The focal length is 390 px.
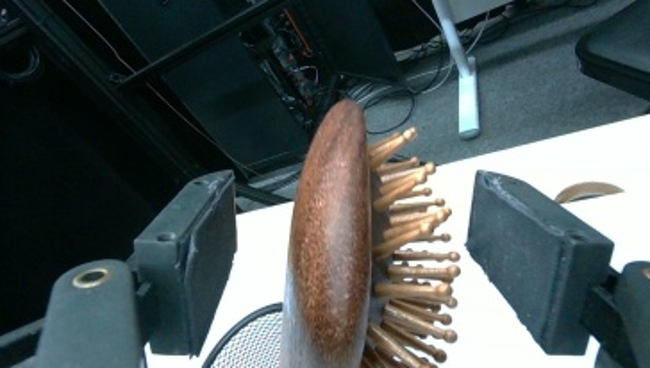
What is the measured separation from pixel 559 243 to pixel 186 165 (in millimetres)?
1521

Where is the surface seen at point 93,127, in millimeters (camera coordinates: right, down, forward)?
(-803, -196, 1328)

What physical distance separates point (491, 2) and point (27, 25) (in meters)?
1.494

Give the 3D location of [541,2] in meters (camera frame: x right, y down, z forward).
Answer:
(0.973, -0.814, 1.715)

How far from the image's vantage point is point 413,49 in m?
1.916

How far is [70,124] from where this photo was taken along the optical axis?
4.160 feet

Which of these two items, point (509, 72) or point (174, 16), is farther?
point (509, 72)

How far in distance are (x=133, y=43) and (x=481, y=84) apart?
1324mm

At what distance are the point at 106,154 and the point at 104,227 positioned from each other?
25.9 cm

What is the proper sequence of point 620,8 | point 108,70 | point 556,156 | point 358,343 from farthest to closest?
point 620,8 > point 108,70 > point 556,156 > point 358,343

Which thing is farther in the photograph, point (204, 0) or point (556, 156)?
point (204, 0)

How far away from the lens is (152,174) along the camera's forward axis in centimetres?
148.6

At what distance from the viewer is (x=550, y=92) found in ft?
4.254

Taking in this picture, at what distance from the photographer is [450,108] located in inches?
59.95

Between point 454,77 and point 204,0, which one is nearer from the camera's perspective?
point 204,0

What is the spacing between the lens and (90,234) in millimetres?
1283

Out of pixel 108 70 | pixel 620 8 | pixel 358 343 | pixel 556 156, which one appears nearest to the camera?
pixel 358 343

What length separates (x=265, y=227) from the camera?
48.6 cm

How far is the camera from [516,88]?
1398 millimetres

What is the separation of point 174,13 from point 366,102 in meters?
0.938

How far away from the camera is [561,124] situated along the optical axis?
117.9 cm

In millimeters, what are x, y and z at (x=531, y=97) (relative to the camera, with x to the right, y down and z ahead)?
(709, -299, 1328)

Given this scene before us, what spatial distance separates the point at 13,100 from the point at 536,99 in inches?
65.04
